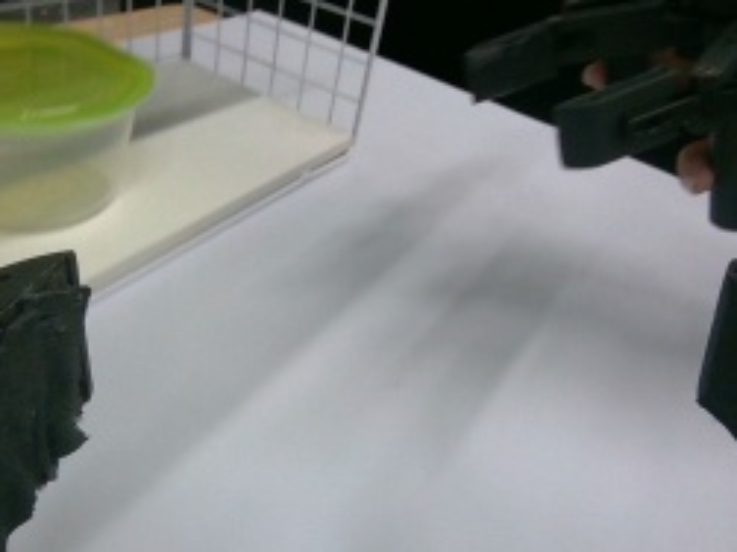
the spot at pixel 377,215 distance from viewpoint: 14.9 inches
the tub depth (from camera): 8.7 inches
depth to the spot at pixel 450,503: 9.2 inches
